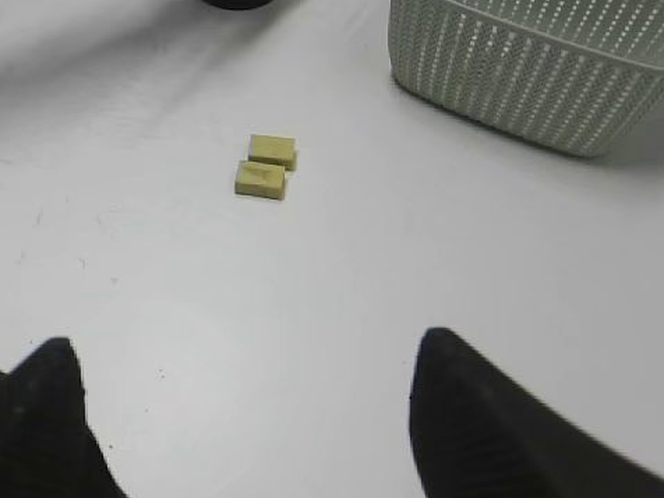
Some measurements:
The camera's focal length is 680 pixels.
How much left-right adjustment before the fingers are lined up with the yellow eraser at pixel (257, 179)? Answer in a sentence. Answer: The left/right gap between the gripper fingers and the yellow eraser at pixel (257, 179) measures 0.9 cm right.
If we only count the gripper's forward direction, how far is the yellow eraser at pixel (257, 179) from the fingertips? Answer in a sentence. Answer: Looking down the gripper's axis, the fingertips are behind the yellow eraser at pixel (257, 179) by 32.1 cm.
